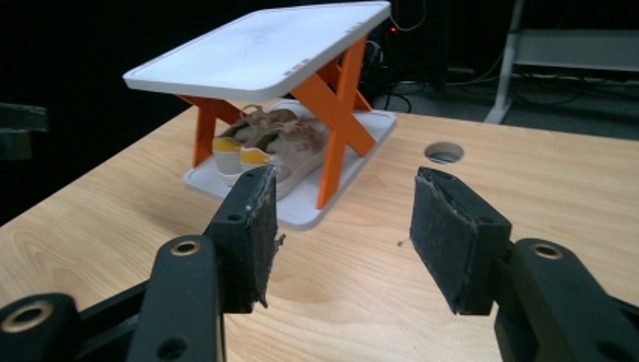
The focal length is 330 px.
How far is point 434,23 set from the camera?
58.71 inches

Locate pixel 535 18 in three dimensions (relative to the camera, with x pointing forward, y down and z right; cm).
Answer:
(149.8, -74.6, 99.9)

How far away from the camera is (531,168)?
1.244 ft

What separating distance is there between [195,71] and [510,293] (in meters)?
0.359

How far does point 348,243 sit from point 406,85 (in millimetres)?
1898

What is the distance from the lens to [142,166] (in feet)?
1.824

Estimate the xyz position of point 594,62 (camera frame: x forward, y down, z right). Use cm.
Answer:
(129.9, -47.1, 110.0)

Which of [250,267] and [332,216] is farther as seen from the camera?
[332,216]

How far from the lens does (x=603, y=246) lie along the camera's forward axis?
0.289 metres

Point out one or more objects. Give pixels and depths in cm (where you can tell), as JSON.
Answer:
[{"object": "rack", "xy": [264, 49], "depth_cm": 36.7}, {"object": "shoes", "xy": [264, 142]}]

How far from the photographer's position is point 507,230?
0.071 metres

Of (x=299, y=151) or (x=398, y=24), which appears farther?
(x=398, y=24)

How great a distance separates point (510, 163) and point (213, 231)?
0.409m

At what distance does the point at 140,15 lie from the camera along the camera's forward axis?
94.4 centimetres

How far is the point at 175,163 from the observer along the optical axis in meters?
0.541

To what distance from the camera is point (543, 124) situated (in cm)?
149.0

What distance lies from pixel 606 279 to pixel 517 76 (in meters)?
1.943

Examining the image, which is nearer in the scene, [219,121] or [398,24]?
[219,121]
